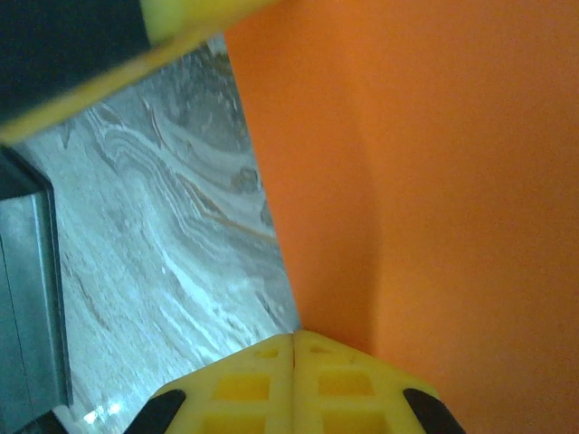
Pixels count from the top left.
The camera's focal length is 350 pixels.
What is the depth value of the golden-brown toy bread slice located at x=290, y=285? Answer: There isn't a golden-brown toy bread slice in this view.
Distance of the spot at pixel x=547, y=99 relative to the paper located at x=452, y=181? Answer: 1.8 centimetres
